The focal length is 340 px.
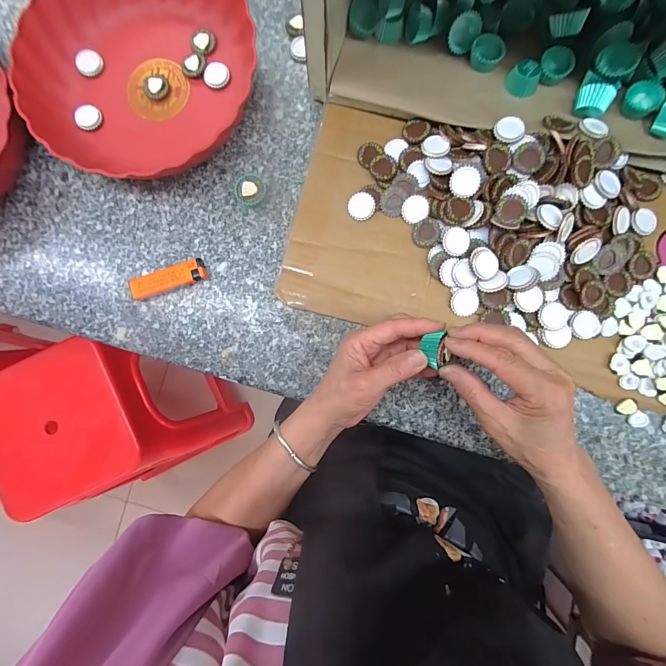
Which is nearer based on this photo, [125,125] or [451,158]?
[451,158]

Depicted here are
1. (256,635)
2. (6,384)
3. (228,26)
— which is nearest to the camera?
(256,635)

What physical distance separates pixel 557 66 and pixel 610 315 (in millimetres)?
255

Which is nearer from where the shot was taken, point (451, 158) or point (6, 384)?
point (451, 158)

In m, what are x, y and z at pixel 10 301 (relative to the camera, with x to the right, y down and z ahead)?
(-0.358, -0.034, 0.375)

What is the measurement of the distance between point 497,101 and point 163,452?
2.629ft

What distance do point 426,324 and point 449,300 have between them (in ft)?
0.245

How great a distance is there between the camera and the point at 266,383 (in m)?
0.362

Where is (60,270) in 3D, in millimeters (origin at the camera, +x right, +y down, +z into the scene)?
(-302, -69, 375)

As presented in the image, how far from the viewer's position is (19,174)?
1.245 feet

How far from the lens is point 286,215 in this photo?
0.370 m

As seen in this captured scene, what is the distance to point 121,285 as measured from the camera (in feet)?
1.226

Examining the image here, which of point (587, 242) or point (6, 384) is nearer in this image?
point (587, 242)

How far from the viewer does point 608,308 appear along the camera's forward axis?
341 mm

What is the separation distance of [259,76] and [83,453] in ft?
2.376

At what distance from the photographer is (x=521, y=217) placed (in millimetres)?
317

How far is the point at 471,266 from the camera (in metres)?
0.333

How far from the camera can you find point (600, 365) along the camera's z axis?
13.40 inches

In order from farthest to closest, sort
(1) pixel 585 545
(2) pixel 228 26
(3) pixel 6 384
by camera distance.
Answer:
(3) pixel 6 384 > (2) pixel 228 26 > (1) pixel 585 545

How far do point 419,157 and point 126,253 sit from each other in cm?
33.1

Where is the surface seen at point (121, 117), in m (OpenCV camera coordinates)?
(-0.240, -0.244, 0.383)

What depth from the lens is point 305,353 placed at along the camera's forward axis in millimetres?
361

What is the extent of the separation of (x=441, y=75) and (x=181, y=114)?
0.938ft
